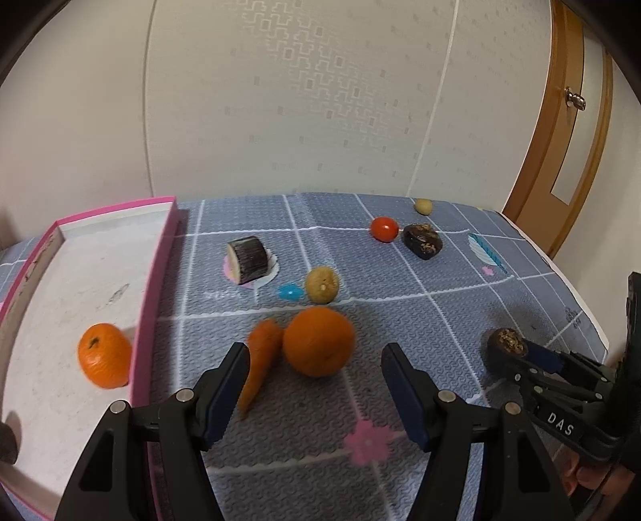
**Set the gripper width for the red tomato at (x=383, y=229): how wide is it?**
31mm

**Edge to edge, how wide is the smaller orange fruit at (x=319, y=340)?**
38mm

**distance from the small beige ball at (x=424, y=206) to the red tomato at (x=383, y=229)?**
127mm

